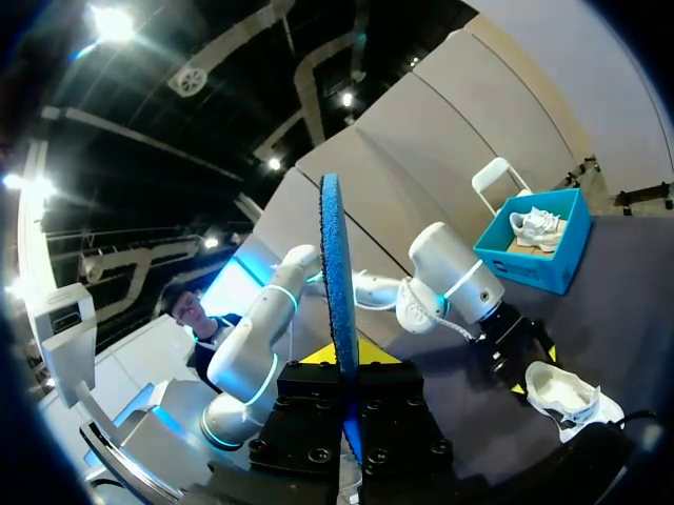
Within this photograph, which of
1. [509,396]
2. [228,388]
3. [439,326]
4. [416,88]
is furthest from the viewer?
[416,88]

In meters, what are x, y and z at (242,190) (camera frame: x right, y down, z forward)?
(-2.972, -1.853, 5.337)

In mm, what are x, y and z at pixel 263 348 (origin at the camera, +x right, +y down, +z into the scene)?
(-164, 168, 367)

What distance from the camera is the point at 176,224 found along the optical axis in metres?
4.399

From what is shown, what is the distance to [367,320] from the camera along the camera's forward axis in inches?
81.13

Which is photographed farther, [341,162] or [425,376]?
[341,162]

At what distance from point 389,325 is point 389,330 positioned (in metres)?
0.078

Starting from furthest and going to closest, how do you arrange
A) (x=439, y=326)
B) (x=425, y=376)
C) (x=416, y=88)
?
(x=416, y=88)
(x=439, y=326)
(x=425, y=376)

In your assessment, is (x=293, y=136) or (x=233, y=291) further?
(x=293, y=136)

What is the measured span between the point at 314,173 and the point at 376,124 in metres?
0.774

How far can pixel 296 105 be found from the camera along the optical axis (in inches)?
164.41

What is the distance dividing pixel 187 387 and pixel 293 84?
5.202 m

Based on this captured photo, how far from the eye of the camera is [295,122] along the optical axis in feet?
15.021

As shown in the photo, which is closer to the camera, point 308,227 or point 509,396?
point 509,396

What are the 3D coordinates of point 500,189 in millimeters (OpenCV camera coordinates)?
(1419, -657, 1694)

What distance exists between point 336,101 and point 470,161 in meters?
4.480

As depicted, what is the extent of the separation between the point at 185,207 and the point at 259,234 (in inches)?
162.79

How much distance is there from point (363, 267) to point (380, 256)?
0.542 feet

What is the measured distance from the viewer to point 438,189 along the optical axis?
188.0cm

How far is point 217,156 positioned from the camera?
397.3 centimetres

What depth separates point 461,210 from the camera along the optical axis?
190.5 cm

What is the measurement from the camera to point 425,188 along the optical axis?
1.904 meters

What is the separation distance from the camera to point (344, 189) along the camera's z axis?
1669 millimetres
